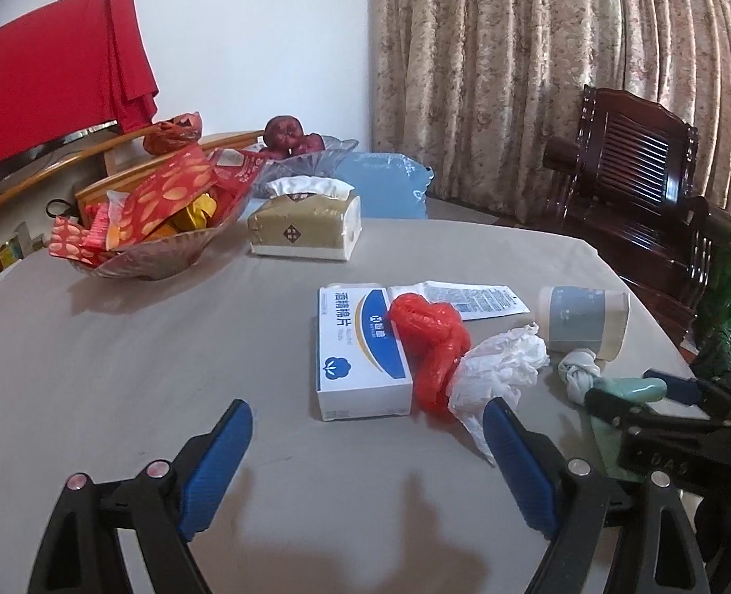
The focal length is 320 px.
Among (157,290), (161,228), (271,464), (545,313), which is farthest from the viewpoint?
(157,290)

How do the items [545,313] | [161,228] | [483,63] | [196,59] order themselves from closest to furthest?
[545,313], [161,228], [196,59], [483,63]

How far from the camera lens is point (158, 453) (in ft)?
0.522

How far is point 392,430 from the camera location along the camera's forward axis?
0.603ft

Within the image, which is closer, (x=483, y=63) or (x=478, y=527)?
(x=478, y=527)

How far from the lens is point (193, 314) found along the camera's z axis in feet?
0.912

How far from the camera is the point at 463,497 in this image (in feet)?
0.474

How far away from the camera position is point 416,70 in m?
1.739

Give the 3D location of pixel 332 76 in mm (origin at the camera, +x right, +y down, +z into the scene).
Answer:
(-228, -1523, 1835)

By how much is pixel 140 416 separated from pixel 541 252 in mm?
466

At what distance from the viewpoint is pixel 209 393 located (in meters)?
0.204

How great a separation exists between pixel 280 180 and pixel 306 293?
0.157 m

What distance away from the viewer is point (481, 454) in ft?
0.545

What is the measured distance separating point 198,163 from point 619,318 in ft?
1.429

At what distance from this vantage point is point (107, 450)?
15.2 cm

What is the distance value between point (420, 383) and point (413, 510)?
0.075 m

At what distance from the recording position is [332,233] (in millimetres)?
332

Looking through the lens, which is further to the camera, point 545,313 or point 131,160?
point 131,160

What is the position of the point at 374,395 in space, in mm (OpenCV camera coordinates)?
(5, 56, 178)

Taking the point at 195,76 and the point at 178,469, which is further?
the point at 195,76

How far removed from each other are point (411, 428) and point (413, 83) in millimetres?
2240

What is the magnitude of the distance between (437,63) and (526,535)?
91.54 inches

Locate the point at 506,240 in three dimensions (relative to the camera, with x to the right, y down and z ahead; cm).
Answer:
(18.9, -7.7, 40.3)
